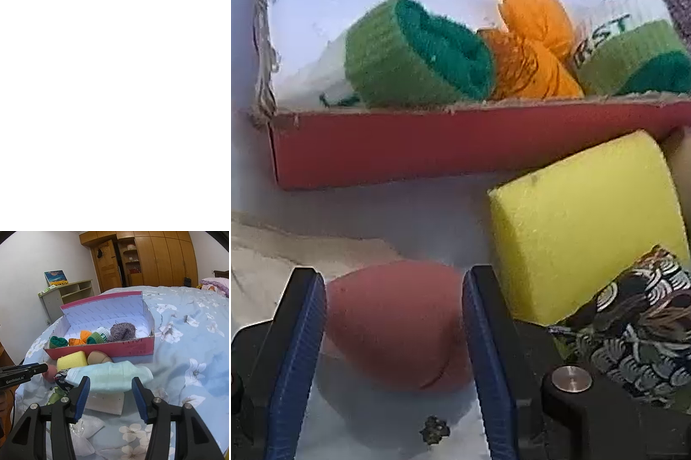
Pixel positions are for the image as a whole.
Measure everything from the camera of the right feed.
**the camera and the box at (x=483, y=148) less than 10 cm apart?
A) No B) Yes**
A) No

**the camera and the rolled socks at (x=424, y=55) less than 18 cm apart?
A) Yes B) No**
A) Yes

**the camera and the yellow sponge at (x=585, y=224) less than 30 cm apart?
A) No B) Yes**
B) Yes

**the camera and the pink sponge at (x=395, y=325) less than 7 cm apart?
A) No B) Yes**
A) No

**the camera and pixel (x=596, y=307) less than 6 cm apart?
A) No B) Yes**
A) No

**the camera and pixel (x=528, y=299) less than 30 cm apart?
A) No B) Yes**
B) Yes

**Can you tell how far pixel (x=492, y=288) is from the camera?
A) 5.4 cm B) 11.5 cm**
B) 11.5 cm

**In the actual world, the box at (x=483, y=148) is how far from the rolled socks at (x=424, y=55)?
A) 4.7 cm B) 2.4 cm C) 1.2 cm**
A) 4.7 cm

